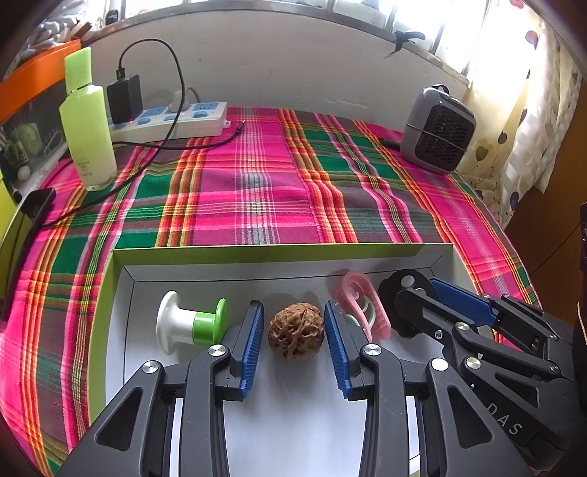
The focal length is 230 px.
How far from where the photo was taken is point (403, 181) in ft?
0.869

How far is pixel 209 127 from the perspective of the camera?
0.788 ft

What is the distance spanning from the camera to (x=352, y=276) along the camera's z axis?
0.137m

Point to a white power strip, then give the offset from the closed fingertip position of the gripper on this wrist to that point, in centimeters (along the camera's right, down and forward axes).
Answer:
(201, 126), offset (-11.4, -18.8, 10.6)

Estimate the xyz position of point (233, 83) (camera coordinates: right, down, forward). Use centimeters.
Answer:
(-11.9, -32.9, 34.9)

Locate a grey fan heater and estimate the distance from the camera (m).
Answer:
(438, 130), 0.250 m

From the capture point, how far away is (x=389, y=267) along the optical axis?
159mm

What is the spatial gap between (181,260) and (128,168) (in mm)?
177

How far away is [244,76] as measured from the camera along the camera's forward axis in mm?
343

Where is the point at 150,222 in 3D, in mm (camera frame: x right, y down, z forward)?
(-116, -22, 156)

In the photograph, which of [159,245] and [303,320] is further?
[159,245]

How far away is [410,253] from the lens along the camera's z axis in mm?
150

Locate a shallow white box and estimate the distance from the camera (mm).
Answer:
(279, 269), 138 mm

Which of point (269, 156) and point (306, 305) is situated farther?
point (269, 156)

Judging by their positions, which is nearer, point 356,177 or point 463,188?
point 356,177

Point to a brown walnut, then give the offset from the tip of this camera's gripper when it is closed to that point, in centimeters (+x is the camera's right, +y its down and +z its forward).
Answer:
(296, 331), offset (0.2, 0.3, -3.0)

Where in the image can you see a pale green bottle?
(86, 124)

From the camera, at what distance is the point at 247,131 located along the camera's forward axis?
27.1 cm

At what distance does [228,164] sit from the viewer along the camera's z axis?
21.6 centimetres

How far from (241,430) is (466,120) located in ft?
1.414

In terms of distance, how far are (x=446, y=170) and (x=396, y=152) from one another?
0.092 metres

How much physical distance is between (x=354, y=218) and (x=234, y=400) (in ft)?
0.572
